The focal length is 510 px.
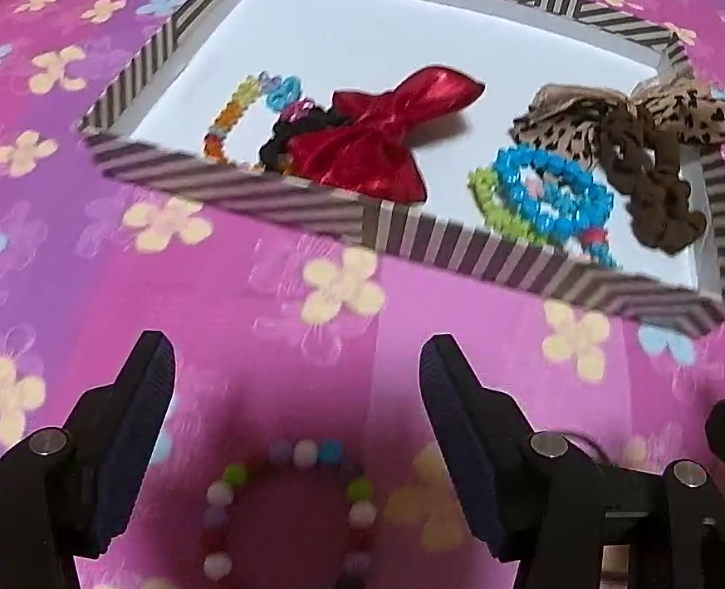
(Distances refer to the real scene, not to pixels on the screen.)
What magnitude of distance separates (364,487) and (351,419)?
28 millimetres

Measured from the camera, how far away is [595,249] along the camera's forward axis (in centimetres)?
21.9

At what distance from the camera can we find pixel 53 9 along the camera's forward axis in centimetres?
32.6

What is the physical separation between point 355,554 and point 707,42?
49.5 cm

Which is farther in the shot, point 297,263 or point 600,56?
point 600,56

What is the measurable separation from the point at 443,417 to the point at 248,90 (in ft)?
0.731

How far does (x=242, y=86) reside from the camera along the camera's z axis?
0.258 m

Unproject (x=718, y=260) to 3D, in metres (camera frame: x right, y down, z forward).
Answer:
(0.180, -0.010, 0.212)

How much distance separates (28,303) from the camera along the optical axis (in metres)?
0.203

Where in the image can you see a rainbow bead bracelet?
[230,111]

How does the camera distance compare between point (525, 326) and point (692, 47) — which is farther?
point (692, 47)

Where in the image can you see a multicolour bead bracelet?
[288,527]

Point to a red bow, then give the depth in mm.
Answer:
(376, 145), 225 mm

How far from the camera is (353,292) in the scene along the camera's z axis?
0.220 meters

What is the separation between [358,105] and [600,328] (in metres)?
0.164

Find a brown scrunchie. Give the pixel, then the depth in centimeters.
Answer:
(645,178), 23.8 centimeters

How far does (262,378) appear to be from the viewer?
0.653ft

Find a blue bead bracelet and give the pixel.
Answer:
(551, 190)

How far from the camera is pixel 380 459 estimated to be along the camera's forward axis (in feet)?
0.614

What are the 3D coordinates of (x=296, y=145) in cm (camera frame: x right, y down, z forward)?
(-2.9, -6.7, 22.2)

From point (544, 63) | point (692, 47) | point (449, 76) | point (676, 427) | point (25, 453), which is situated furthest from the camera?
point (692, 47)

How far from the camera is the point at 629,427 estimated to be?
19.6 centimetres

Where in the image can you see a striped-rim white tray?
(217, 188)
